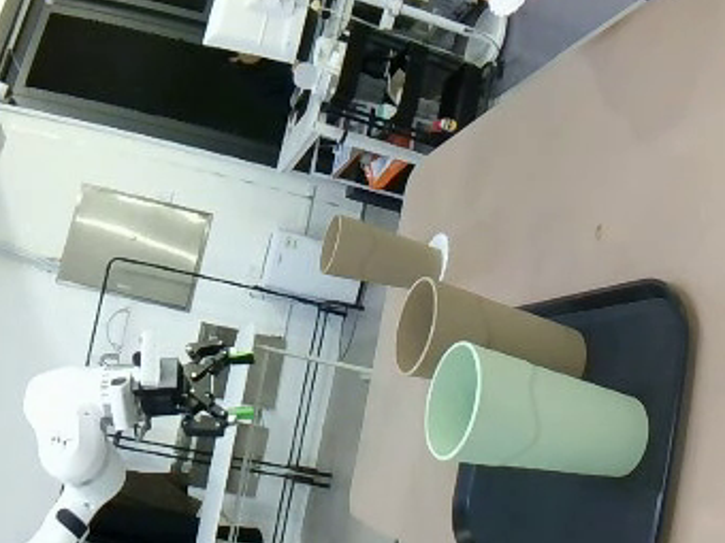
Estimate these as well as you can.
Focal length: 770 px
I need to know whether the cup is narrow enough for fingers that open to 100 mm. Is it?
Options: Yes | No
Yes
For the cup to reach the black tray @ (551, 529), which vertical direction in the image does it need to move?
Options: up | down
down
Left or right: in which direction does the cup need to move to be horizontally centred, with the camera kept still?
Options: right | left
left
